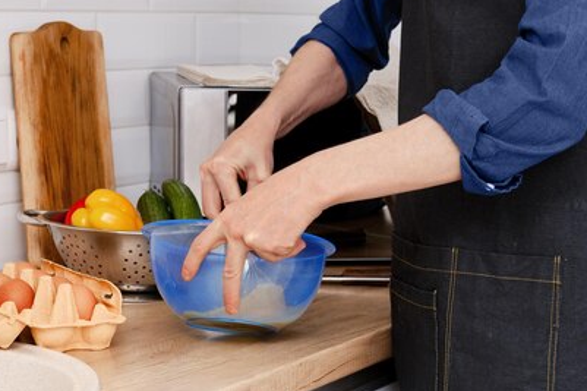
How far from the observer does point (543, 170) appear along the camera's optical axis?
1.33 m

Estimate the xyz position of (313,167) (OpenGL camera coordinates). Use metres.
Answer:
(0.02, 0.03, -1.23)

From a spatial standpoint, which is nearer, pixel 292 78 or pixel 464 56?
pixel 464 56

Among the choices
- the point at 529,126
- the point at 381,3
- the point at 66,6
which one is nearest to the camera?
the point at 529,126

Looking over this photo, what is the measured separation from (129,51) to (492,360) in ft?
3.07

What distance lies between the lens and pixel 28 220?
1.67 meters

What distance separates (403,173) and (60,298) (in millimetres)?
394

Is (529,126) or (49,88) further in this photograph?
(49,88)

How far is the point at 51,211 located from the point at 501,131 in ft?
2.46

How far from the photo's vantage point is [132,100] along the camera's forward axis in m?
2.07

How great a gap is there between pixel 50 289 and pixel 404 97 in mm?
436

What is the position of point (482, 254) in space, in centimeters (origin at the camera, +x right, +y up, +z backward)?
(19, -6, -136)

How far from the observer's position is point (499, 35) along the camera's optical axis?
1326mm

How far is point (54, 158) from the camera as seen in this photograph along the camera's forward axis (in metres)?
1.85

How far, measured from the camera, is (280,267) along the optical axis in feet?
4.57

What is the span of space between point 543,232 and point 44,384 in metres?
0.52

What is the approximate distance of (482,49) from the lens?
4.39 feet

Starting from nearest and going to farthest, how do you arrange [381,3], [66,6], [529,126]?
[529,126], [381,3], [66,6]

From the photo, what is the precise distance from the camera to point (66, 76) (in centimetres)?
188

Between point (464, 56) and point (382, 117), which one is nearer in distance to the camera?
point (464, 56)

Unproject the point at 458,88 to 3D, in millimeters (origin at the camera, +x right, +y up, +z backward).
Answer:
(170, 110, -1355)

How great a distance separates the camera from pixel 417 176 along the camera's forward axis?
122cm

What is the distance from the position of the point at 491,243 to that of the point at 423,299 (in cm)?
10
